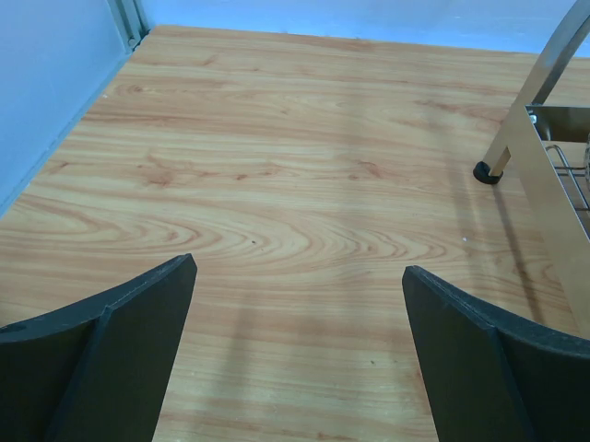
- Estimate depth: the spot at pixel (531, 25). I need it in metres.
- It's roughly 0.454m from the lens.
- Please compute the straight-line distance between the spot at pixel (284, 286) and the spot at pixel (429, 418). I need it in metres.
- Just about 0.116m.
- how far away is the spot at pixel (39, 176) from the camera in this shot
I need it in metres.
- Depth: 0.309m.
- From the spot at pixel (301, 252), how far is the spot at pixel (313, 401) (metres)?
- roughly 0.101m
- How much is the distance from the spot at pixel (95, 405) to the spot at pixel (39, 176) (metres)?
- I get 0.304m.
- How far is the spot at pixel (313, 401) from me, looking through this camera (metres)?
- Depth: 0.203m.
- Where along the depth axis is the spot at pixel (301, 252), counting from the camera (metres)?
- Depth: 0.265m.
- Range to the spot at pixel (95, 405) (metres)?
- The depth is 0.080m.
